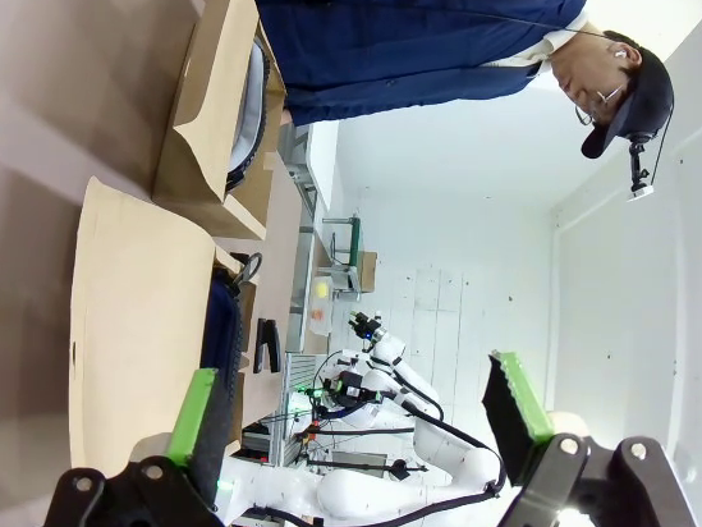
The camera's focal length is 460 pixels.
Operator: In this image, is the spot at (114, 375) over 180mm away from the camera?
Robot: Yes
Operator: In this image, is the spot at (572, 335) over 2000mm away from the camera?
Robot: Yes
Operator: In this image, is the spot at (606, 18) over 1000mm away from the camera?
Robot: Yes
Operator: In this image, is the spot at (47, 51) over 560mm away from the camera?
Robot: No
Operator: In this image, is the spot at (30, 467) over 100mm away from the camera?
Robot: Yes
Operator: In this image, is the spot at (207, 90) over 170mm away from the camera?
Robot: Yes
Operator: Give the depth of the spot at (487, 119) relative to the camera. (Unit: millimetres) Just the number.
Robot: 2996
